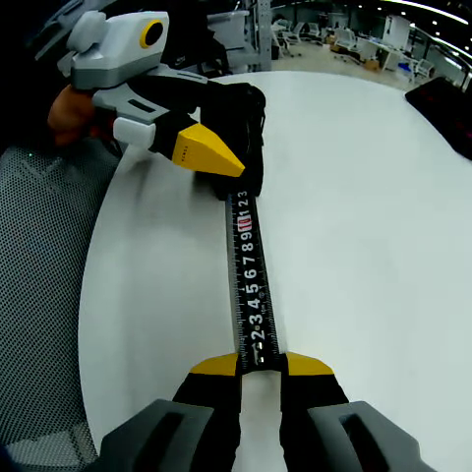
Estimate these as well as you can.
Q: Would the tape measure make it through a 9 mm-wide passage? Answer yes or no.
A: no
